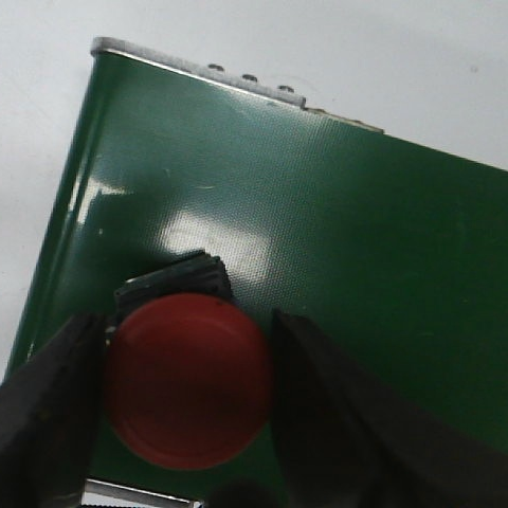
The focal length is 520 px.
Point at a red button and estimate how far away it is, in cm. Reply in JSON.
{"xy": [189, 370], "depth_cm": 11.3}
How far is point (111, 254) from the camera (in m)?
0.188
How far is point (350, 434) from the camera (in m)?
0.078
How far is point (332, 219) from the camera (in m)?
0.194
